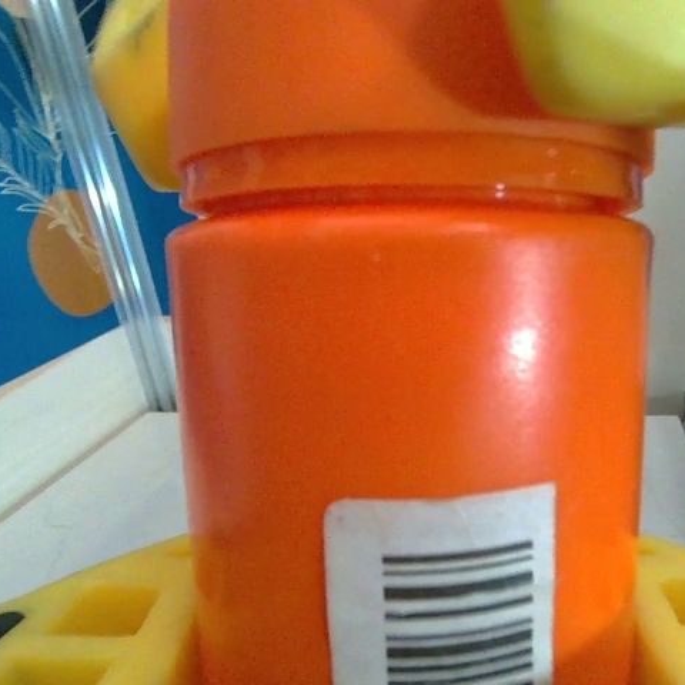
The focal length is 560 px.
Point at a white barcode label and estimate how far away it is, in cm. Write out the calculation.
Pixel: (443, 585)
Endpoints: (327, 584), (554, 584)
Span in pixels = 554 − 327 = 227 px
Actual span ≈ 2.3 cm
Distance from the camera = focal length × actual span ÷ span in pixels = 560 × 2.3 ÷ 227 = 5.7 cm
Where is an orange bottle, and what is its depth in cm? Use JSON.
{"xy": [408, 278], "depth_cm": 5.0}
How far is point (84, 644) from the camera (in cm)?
6.0
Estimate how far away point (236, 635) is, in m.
0.061
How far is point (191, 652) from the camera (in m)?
0.064
